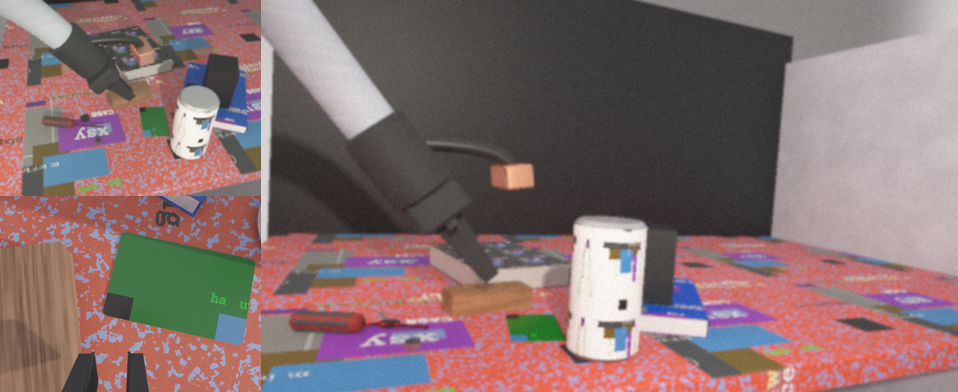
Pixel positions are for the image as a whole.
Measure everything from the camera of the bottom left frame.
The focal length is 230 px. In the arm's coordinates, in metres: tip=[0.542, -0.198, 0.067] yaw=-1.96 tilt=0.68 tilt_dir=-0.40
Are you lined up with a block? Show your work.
Block: at (31, 317)
Spot straight below the gripper: (120, 352)
Error right in the picture ~ -0.043 m
Error up in the picture ~ 0.019 m
Picture right, in the arm's axes = (cos(yaw), sin(yaw)) = (cos(-1.96), sin(-1.96)) = (-0.379, -0.925)
Picture up, in the arm's axes = (-sin(yaw), cos(yaw)) = (0.925, -0.379)
Move = error right * picture right + error up * picture up = -0.043 * (-0.379, -0.925) + 0.019 * (0.925, -0.379) = (0.034, 0.033) m
Goal = tip + move = (0.542, -0.198) + (0.034, 0.033) = (0.576, -0.165) m
Length of the move = sqrt(0.034**2 + 0.033**2) = 0.047 m
Lined up (within 0.02 m)? 0.047 >= 0.02, so no
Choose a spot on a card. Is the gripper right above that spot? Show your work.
Card: at (180, 288)
Spot straight below the gripper: (120, 352)
Error right in the picture ~ 0.036 m
Error up in the picture ~ 0.038 m
Picture right, in the arm's axes = (cos(yaw), sin(yaw)) = (cos(-1.96), sin(-1.96)) = (-0.379, -0.925)
Picture up, in the arm's axes = (-sin(yaw), cos(yaw)) = (0.925, -0.379)
Move = error right * picture right + error up * picture up = 0.036 * (-0.379, -0.925) + 0.038 * (0.925, -0.379) = (0.022, -0.048) m
Goal = tip + move = (0.542, -0.198) + (0.022, -0.048) = (0.564, -0.246) m
Length of the move = sqrt(0.022**2 + (-0.048)**2) = 0.053 m
Lined up (within 0.02 m)? 0.053 >= 0.02, so no
